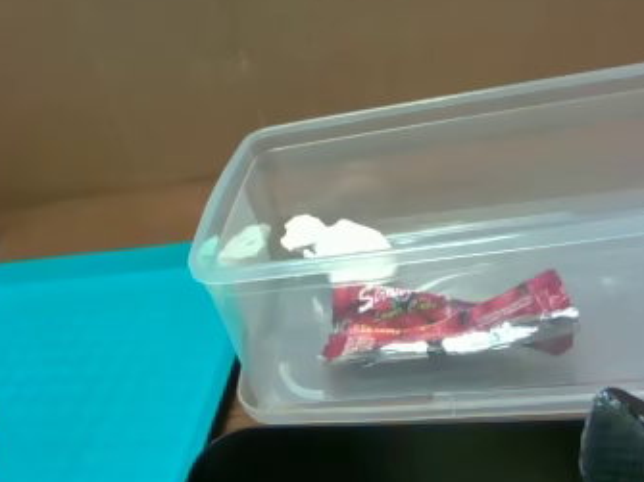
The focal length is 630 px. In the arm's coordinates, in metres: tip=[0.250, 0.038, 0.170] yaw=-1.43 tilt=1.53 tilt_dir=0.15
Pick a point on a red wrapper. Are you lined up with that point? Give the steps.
Red wrapper: at (396, 325)
Going straight down, the gripper lands: below the picture
Offset right in the picture ≈ 0.028 m
Offset up in the picture ≈ 0.187 m
Picture right, in the arm's axes = (cos(yaw), sin(yaw)) = (cos(-1.43), sin(-1.43)) = (0.140, -0.990)
Picture up, in the arm's axes = (-sin(yaw), cos(yaw)) = (0.990, 0.140)
Move = offset right * picture right + offset up * picture up = 0.028 * (0.140, -0.990) + 0.187 * (0.990, 0.140) = (0.189, -0.002) m
Goal = tip + move = (0.250, 0.038) + (0.189, -0.002) = (0.439, 0.036) m
Distance to move = sqrt(0.189^2 + (-0.002)^2) = 0.189 m
Lined up (within 0.02 m)? 0.189 >= 0.02, so no
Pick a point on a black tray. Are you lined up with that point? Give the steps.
Black tray: at (389, 465)
Going straight down, the gripper lands: below the picture
Offset right in the picture ≈ 0.010 m
Offset up in the picture ≈ 0.121 m
Picture right, in the arm's axes = (cos(yaw), sin(yaw)) = (cos(-1.43), sin(-1.43)) = (0.140, -0.990)
Picture up, in the arm's axes = (-sin(yaw), cos(yaw)) = (0.990, 0.140)
Move = offset right * picture right + offset up * picture up = 0.010 * (0.140, -0.990) + 0.121 * (0.990, 0.140) = (0.121, 0.007) m
Goal = tip + move = (0.250, 0.038) + (0.121, 0.007) = (0.371, 0.045) m
Distance to move = sqrt(0.121^2 + 0.007^2) = 0.121 m
Lined up (within 0.02 m)? 0.121 >= 0.02, so no
